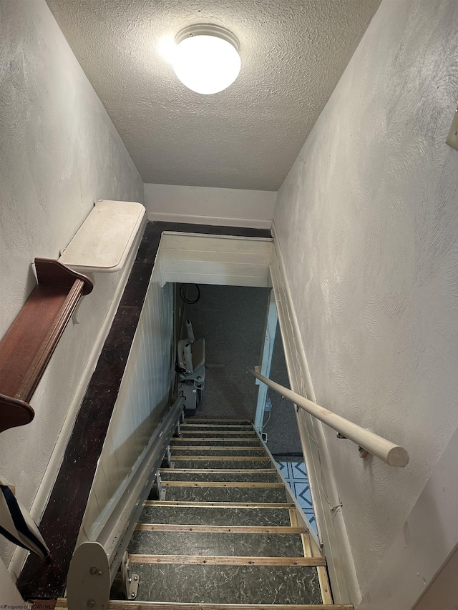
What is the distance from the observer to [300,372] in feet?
6.01

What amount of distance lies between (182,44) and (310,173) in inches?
38.0

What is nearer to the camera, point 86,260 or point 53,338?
point 53,338

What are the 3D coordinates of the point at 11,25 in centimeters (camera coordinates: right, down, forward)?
(-59, -77, 95)

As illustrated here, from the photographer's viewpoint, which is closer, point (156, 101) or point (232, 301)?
point (156, 101)

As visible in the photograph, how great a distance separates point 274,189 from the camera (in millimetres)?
3146

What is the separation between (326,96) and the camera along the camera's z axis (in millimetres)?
1636

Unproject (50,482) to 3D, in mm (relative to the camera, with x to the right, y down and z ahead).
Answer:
(-682, 678, 1322)

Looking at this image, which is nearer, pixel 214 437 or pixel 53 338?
pixel 53 338

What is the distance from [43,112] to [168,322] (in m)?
3.03

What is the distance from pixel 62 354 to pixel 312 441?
1139 mm

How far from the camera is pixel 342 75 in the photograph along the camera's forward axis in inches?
57.9

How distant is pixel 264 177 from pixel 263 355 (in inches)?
81.6

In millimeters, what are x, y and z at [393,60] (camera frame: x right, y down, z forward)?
(477, -708, 1002)

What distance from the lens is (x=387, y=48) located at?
3.43ft

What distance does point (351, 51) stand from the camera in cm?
132

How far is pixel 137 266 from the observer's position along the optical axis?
2.64 m

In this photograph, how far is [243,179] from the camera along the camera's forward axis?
2939 mm

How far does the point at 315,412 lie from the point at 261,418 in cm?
370

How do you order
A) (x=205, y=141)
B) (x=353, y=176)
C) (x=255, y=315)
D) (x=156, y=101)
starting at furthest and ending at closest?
(x=255, y=315) → (x=205, y=141) → (x=156, y=101) → (x=353, y=176)

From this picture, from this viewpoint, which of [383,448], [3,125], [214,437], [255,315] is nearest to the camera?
[383,448]

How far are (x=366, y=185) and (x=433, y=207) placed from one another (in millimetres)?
425

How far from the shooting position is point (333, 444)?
129 centimetres
